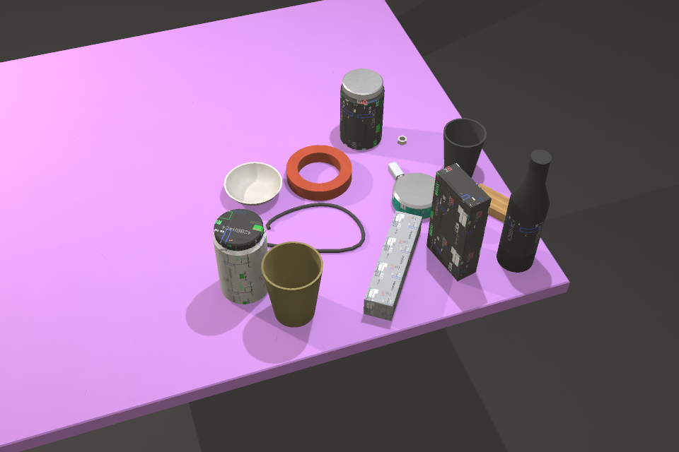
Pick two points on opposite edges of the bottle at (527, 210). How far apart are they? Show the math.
Actual span: about 5.9 cm
Edges: (508, 205), (546, 216)
Span in pixels = sqrt((546 - 508)^2 + (216 - 205)^2) = 40 px
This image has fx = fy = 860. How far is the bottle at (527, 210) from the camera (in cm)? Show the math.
Distance = focal length * actual span / span in pixels = 860 * 5.9 / 40 = 126.8 cm
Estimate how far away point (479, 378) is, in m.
2.165
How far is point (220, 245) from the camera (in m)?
1.247
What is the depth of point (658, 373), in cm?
217.9
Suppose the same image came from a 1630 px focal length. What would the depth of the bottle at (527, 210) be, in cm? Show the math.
Distance = focal length * actual span / span in pixels = 1630 * 5.9 / 40 = 240.4 cm
